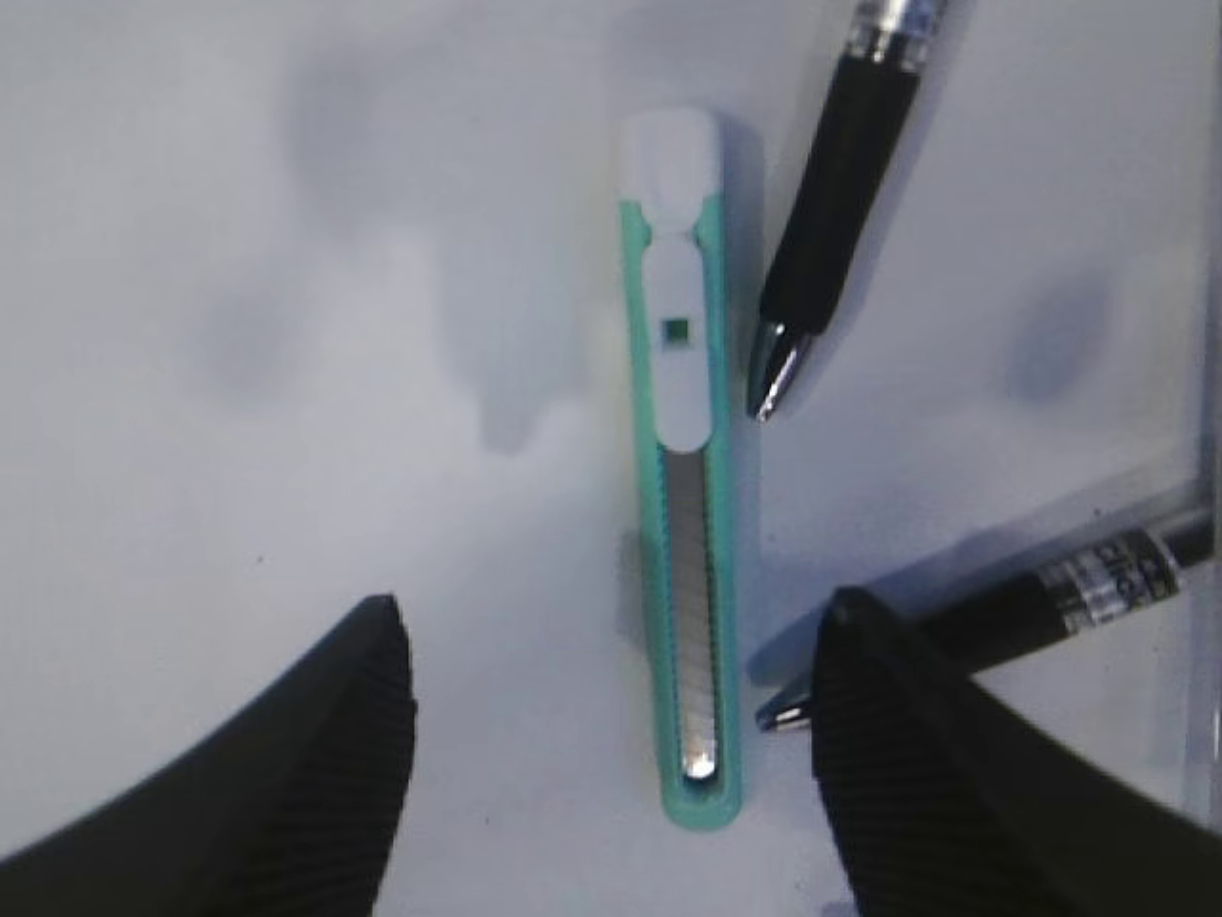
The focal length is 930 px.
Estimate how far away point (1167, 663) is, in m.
0.168
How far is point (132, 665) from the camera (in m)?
0.180
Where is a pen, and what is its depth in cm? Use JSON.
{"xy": [881, 65], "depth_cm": 13.2}
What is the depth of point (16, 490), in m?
0.169
